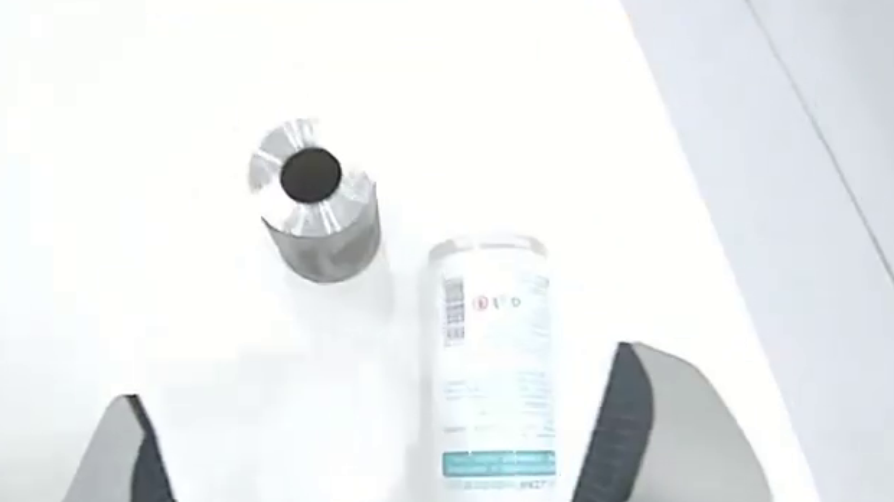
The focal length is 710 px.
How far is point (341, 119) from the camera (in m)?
0.263
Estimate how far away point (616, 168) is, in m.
0.261
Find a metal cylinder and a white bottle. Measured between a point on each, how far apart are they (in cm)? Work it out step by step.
Metal cylinder: pixel (316, 204), depth ≈ 20.4 cm
White bottle: pixel (496, 390), depth ≈ 20.7 cm
Difference across the image ≈ 7.6 cm
Depth difference = 20.7 − 20.4 = 0.3 cm
Distance = √(difference across the image² + depth difference²) = √(7.6² + 0.3²) = 7.6 cm
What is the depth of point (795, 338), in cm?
83.2
